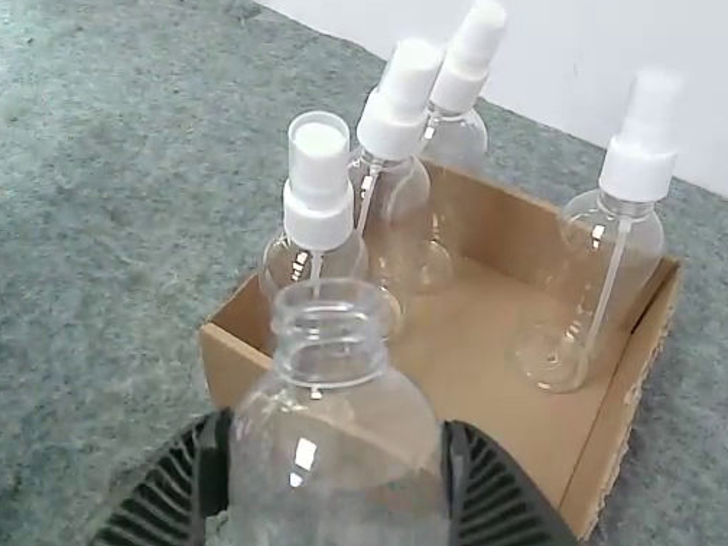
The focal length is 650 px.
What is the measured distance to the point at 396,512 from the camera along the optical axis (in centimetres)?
12.5

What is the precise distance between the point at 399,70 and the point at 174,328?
0.653 ft

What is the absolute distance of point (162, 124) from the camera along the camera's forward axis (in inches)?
19.42

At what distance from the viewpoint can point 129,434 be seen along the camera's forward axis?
32.3 centimetres

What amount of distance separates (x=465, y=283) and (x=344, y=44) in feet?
0.901

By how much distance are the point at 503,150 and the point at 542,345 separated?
0.201 meters

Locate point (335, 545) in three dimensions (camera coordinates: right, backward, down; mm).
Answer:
(-6, -126, 54)

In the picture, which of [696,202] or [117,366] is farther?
[696,202]

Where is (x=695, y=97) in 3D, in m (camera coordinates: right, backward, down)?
(0.237, -0.477, -0.125)

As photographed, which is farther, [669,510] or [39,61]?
[39,61]

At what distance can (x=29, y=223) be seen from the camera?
1.344 ft

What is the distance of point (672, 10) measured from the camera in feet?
1.467

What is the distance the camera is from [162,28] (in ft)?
1.898

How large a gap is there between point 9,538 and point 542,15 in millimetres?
476

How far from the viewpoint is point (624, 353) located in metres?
0.388

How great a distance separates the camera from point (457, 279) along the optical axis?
0.423 m

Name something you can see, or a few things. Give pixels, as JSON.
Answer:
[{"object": "uncapped bottle", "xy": [332, 387]}]

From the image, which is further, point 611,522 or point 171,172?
point 171,172
